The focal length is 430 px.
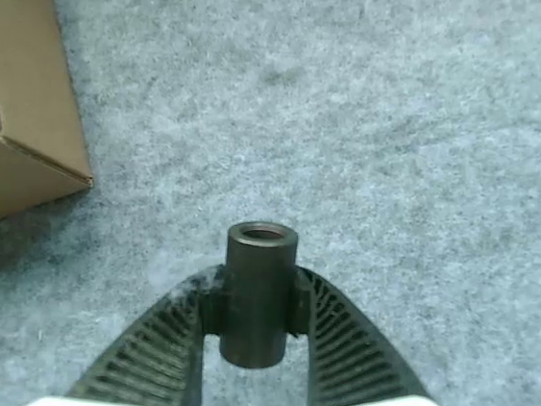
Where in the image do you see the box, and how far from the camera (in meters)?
(21, 128), 0.139 meters

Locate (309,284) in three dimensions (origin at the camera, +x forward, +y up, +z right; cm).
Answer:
(11.5, -2.2, 1.1)

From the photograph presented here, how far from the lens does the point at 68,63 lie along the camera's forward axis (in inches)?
7.49

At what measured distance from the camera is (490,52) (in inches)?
6.49

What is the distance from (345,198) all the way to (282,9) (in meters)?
0.09

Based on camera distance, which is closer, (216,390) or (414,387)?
(414,387)

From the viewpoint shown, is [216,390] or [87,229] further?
[87,229]

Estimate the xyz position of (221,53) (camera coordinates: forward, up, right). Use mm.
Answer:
(181, 62, -20)

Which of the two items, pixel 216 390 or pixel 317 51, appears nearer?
pixel 216 390

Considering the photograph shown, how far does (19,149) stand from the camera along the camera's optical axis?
13.6 centimetres

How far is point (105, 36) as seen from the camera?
7.52 inches

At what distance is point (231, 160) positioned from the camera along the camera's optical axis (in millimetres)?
169

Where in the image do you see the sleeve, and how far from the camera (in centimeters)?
(262, 264), 10.8 centimeters

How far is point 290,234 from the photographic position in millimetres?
116

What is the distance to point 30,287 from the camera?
0.17m

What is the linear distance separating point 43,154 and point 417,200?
0.13 meters

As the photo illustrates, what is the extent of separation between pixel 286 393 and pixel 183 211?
0.247ft

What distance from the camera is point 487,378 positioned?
0.14 metres

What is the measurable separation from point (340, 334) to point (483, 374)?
0.07m
